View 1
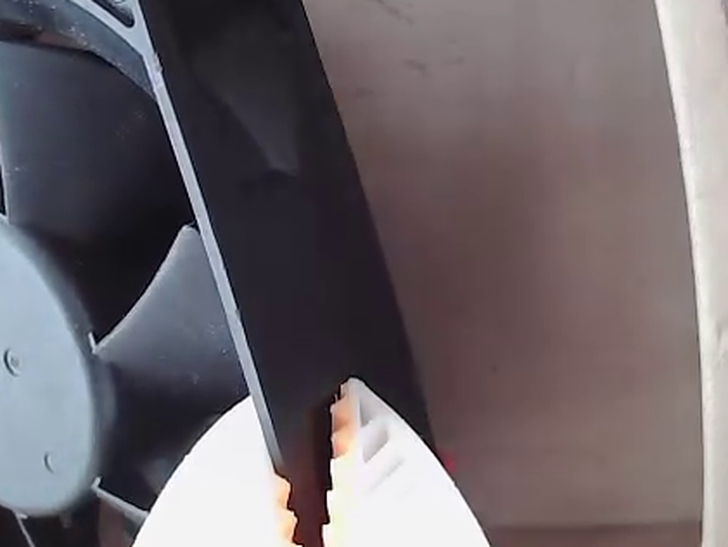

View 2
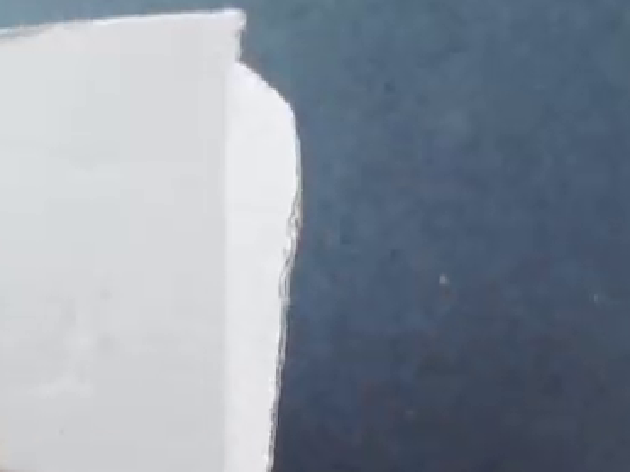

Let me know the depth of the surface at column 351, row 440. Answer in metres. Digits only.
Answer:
0.331
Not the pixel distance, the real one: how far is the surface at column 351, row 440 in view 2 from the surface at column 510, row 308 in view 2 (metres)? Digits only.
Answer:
0.078
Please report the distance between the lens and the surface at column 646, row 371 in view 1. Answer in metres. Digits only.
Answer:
0.165
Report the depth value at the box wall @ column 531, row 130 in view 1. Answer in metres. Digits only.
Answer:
0.168
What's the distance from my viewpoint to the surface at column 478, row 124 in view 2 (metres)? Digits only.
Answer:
0.389
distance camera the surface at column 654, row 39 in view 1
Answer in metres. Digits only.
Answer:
0.156
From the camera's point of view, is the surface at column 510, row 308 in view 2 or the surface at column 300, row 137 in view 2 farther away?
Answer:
surface at column 300, row 137 in view 2
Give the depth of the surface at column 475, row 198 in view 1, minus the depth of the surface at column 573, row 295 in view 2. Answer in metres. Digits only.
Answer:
-0.168
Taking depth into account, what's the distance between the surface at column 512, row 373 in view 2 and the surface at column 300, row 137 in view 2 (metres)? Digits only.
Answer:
0.139
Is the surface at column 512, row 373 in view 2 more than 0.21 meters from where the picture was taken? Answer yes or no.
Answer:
Yes.
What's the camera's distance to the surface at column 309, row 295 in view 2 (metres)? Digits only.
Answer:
0.363
